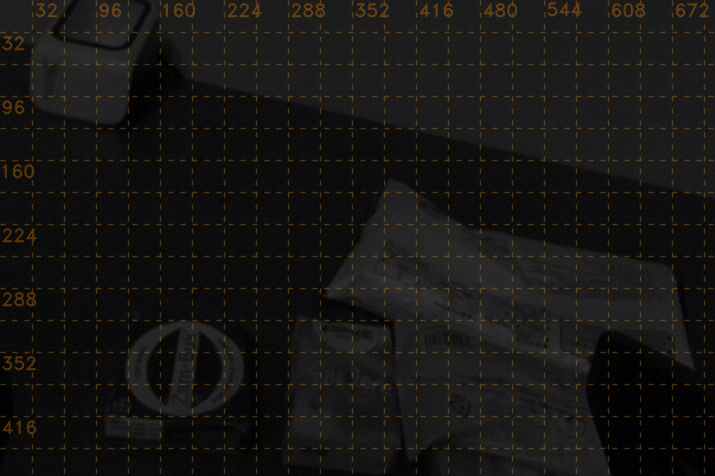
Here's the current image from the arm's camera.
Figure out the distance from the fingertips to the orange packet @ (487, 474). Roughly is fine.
Around 186 mm.
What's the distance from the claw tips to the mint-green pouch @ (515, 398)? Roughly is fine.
Around 189 mm.
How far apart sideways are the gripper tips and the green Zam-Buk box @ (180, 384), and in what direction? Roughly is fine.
Left: 50 mm.
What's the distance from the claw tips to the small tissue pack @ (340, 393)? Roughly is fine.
Around 179 mm.
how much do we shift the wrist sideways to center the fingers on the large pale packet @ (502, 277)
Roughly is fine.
Right: 131 mm.
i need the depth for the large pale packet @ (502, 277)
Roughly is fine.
Around 350 mm.
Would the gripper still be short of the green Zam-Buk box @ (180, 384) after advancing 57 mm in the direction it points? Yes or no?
Yes.
